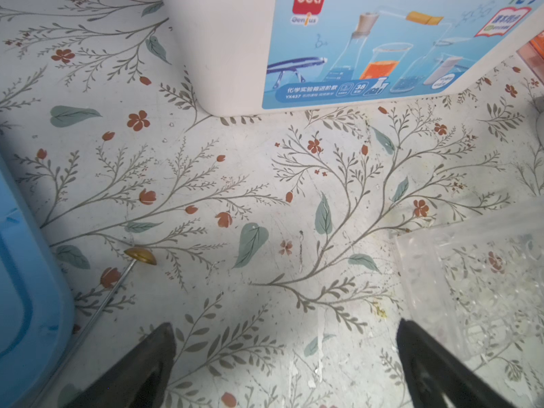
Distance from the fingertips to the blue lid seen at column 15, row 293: 153 millimetres.
